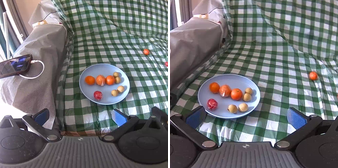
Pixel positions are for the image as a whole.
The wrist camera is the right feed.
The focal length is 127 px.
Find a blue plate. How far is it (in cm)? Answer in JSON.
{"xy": [230, 79], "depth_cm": 46.2}
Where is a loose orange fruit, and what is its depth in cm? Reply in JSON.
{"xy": [313, 75], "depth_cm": 49.7}
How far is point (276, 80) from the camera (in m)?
0.495
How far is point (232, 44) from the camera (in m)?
0.716
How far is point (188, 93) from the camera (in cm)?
39.8
